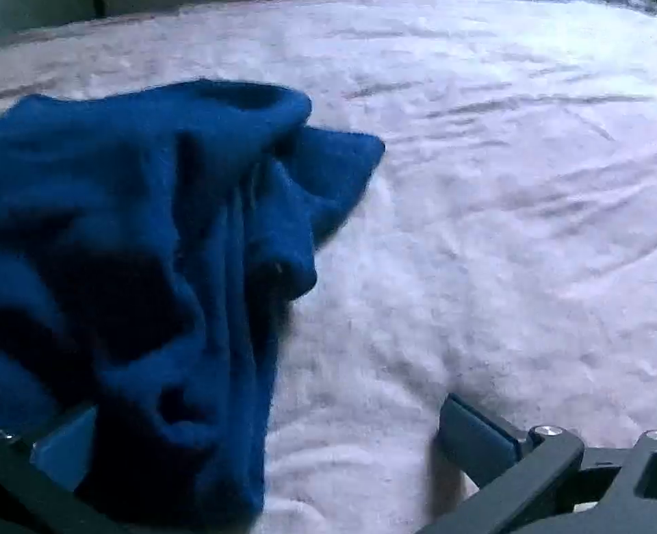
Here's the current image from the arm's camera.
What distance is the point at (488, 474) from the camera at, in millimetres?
approx. 103 mm
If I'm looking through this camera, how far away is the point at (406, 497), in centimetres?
approx. 13.1 cm
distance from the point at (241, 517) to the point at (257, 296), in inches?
approx. 2.9 in
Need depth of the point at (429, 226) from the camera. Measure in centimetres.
approx. 22.5 cm
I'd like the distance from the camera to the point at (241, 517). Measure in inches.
approx. 4.8 in
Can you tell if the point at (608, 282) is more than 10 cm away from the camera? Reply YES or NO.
YES
